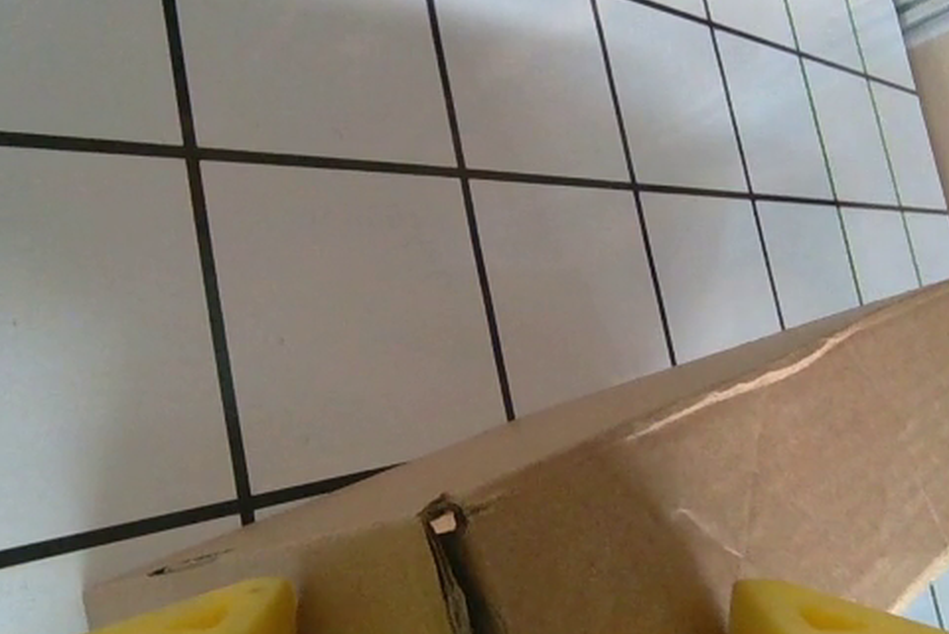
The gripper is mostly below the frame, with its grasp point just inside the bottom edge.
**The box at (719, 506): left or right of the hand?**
right

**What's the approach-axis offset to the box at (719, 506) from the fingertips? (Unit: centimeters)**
0.9

